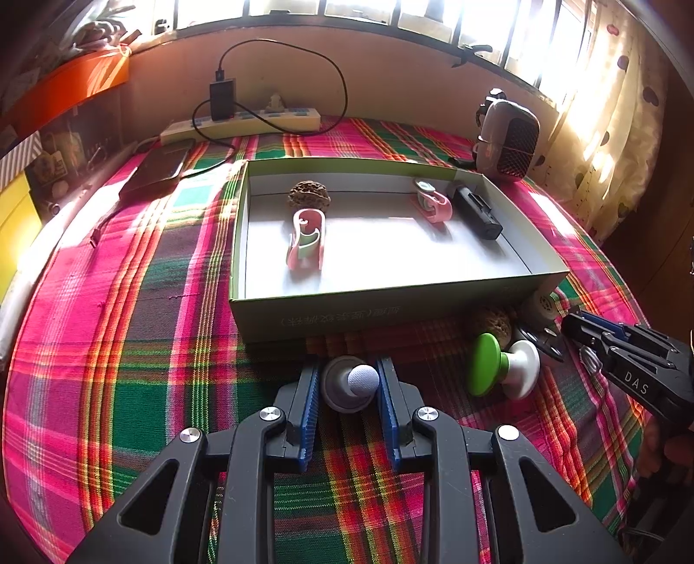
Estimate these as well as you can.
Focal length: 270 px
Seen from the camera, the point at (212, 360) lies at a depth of 0.123 m.
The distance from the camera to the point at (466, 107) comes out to 0.454 m.
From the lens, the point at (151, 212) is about 0.191 m away.
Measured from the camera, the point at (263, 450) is 0.063 m away.
